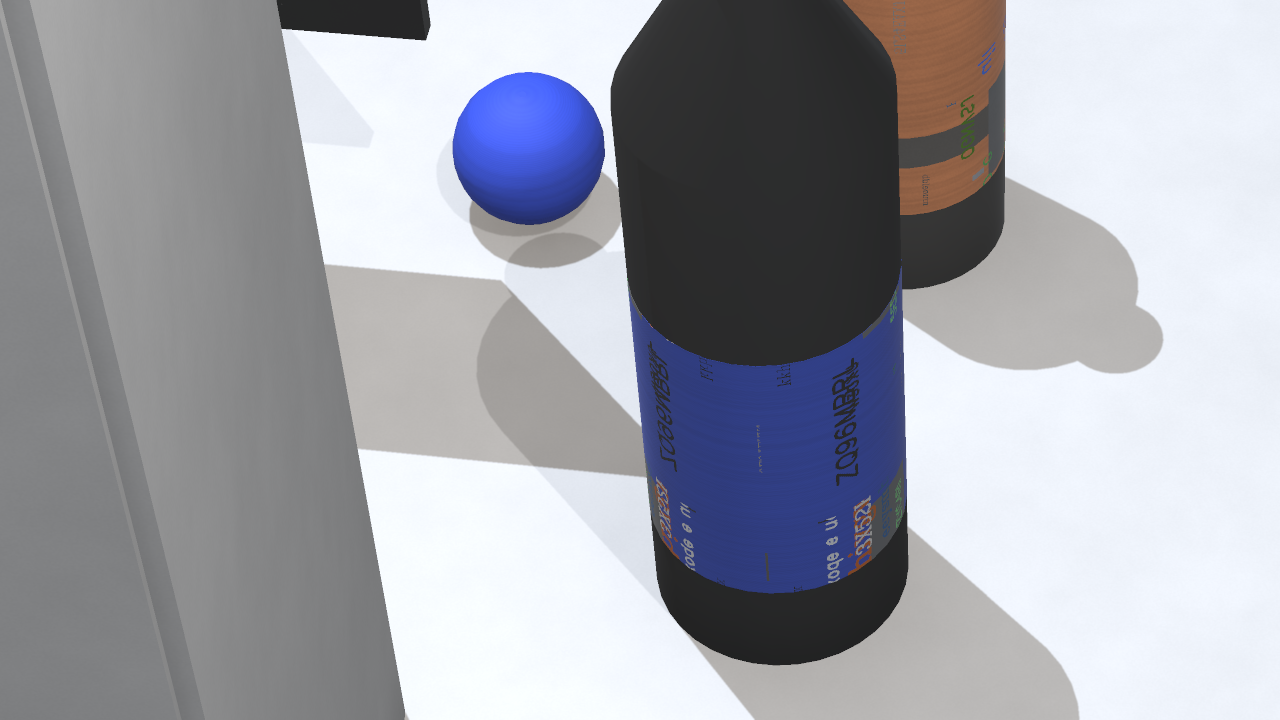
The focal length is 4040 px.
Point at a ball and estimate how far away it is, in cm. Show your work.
Pixel: (528, 148)
Opposite edges: (529, 72), (529, 224)
Span in the image = 224 − 72 = 152 px
True span ≈ 5.6 cm
Distance = focal length × true span ÷ span in the image = 4040 × 5.6 ÷ 152 = 148.8 cm
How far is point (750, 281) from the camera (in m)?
1.235
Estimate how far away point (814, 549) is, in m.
1.336
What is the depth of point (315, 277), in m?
1.190
